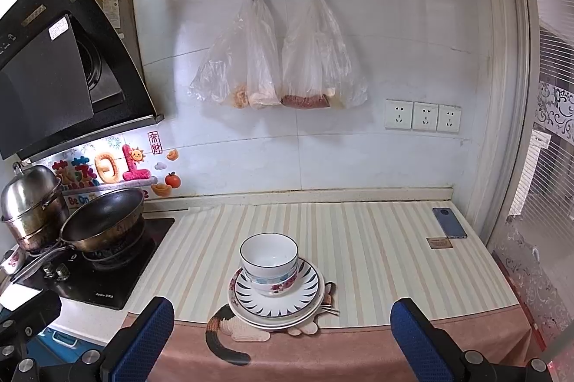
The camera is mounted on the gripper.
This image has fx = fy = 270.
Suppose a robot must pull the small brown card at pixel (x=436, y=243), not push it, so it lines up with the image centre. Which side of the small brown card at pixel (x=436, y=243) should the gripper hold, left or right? left
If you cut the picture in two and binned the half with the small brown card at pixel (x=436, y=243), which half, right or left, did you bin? right
